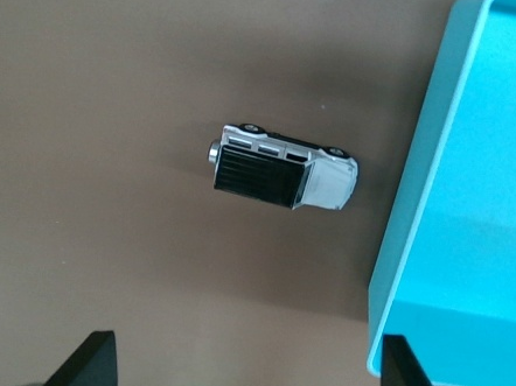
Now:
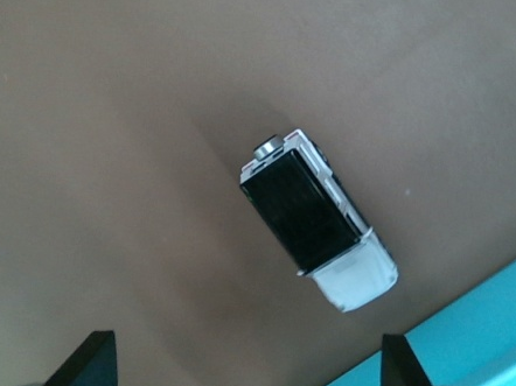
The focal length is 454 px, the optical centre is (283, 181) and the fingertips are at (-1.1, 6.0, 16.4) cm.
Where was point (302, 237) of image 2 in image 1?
[270, 189]
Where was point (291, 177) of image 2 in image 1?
[234, 162]
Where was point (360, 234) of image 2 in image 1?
[304, 161]
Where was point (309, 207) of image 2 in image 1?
[257, 171]
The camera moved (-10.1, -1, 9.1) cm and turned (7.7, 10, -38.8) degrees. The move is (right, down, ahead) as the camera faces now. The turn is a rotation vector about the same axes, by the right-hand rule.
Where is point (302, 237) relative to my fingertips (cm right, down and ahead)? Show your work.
In image 1: (270, 189)
Lens distortion: small
Without the rotation = (270, 189) rotated by (-7.7, -10, 38.8) degrees = (172, 210)
Parallax in x = 172 - 302 = -130 px
Pixels from centre = 172 - 283 = -111 px
Depth = (focal length * move right - pixels from centre * move ahead) / parallax = (454 * (-10.1) - (-111) * 9.1) / (-130) = (-4585.4 - (-1010.1)) / (-130) = -3575.3 / (-130) = 27.5 cm
Right of the camera = (x - centre x) * depth / focal length = (302 - 283) * 27.5 / 454 = 1.2 cm
Down from the camera = (y - centre y) * depth / focal length = (237 - 181) * 27.5 / 454 = 3.4 cm
From the fingertips = (right, down, depth) - fingertips = (1.2, 3.4, 27.5) - (-1.1, 6.0, 16.4) = (2.3, -2.6, 11.1) cm
Between the fingers? no
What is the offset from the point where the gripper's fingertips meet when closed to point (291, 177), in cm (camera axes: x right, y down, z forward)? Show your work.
In image 1: (234, 162)
Lens distortion: small
Without the rotation = (234, 162) rotated by (-7.7, -10, 38.8) degrees = (161, 165)
Parallax in x = 161 - 291 = -130 px
Pixels from centre = 161 - 283 = -122 px
Depth = (focal length * move right - pixels from centre * move ahead) / parallax = (454 * (-10.1) - (-122) * 9.1) / (-130) = (-4585.4 - (-1110.2)) / (-130) = -3475.2 / (-130) = 26.7 cm
Right of the camera = (x - centre x) * depth / focal length = (291 - 283) * 26.7 / 454 = 0.5 cm
Down from the camera = (y - centre y) * depth / focal length = (177 - 181) * 26.7 / 454 = -0.2 cm
From the fingertips = (right, down, depth) - fingertips = (0.5, -0.2, 26.7) - (-1.1, 6.0, 16.4) = (1.6, -6.2, 10.3) cm
Between the fingers? no
